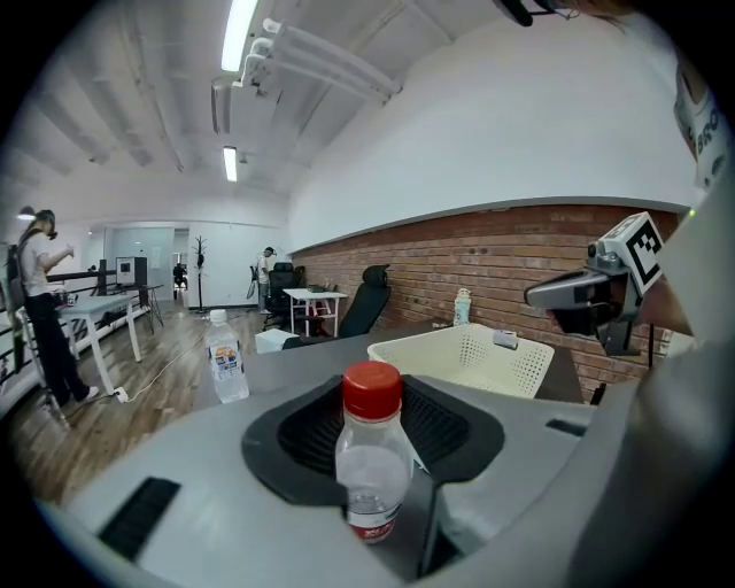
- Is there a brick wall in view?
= yes
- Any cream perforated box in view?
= yes
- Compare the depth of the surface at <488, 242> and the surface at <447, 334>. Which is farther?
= surface at <488, 242>
